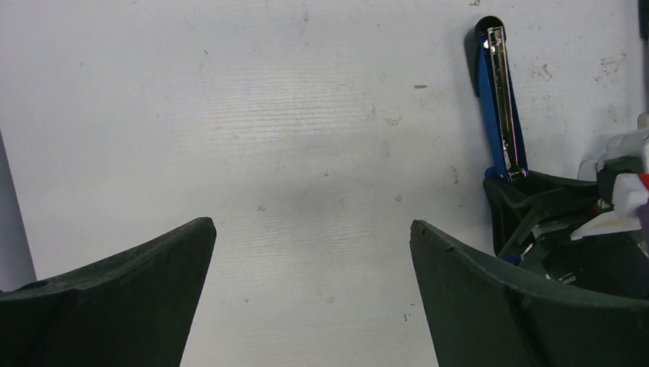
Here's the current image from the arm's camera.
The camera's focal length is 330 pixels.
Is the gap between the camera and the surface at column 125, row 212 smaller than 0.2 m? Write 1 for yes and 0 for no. 0
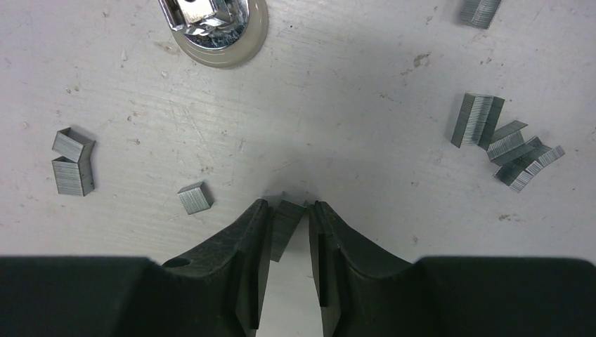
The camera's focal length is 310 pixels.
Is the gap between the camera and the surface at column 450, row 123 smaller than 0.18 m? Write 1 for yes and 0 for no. 1
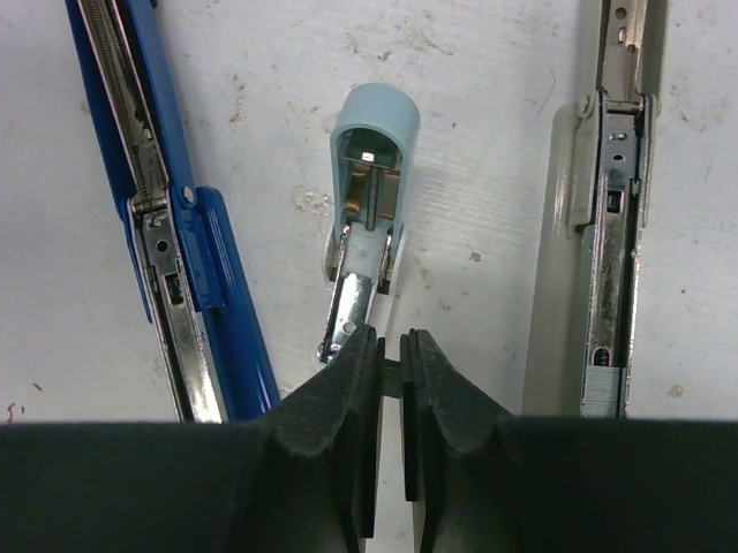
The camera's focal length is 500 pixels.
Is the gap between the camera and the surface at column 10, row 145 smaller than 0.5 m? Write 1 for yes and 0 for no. 1
